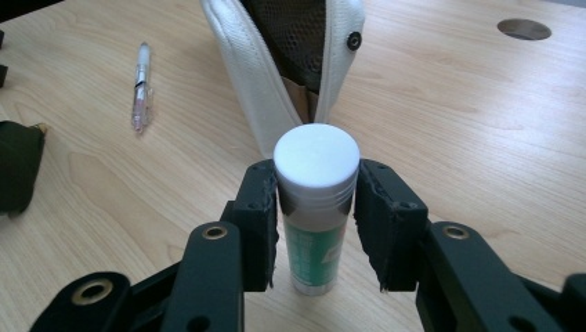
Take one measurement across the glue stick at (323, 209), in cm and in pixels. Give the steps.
Actual size ≈ 2.0 cm
Endpoints: (282, 209), (350, 209)
Size in the image = 350 - 282 = 68 px
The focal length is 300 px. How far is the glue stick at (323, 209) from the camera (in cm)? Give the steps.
Depth = focal length × actual size / size in the image = 300 × 2.0 / 68 = 8.8 cm
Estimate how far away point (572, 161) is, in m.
0.20
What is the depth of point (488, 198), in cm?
18.5
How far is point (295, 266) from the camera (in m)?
0.12
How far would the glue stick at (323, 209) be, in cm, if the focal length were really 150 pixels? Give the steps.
Depth = focal length × actual size / size in the image = 150 × 2.0 / 68 = 4.4 cm
